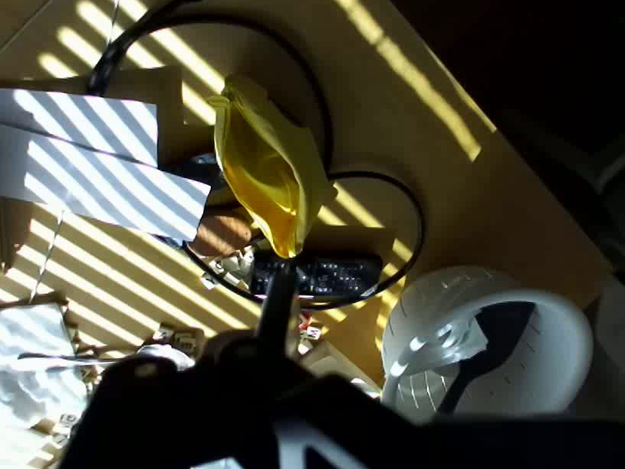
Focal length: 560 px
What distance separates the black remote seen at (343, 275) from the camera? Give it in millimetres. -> It's 679 mm away.
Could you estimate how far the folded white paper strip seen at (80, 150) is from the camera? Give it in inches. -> 22.1 in or so.
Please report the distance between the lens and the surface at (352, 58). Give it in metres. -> Maybe 0.578 m.
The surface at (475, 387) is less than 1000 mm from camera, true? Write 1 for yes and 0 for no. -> 1
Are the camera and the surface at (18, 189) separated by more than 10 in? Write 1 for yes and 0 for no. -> 1
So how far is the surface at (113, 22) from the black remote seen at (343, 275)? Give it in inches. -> That's roughly 14.3 in.
